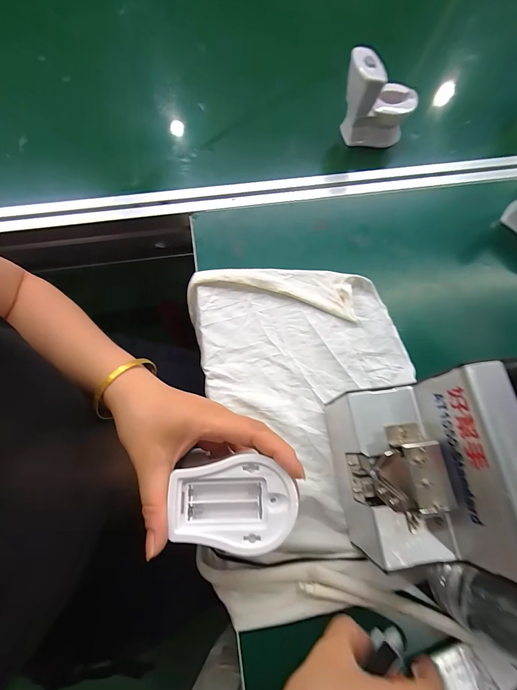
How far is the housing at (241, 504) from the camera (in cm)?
21.8
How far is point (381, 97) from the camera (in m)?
0.400
